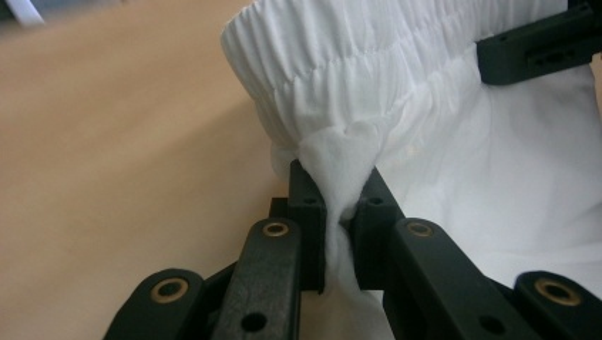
> The surface at <172, 290> is how far from the camera?
roughly 6.1 centimeters
> More than 10 centimeters between the camera and the surface at <16, 241>?
yes
> Estimate the distance between the camera and the surface at <199, 66>.
roughly 25.3 centimeters
> In this picture, how far from the camera is the surface at <420, 224>?
roughly 7.5 centimeters
> Depth ordering question: the surface at <413, 232> in front of the surface at <34, 30> relative to the camera?
yes
> What depth does the camera see the surface at <66, 108> at?
roughly 21.7 centimeters
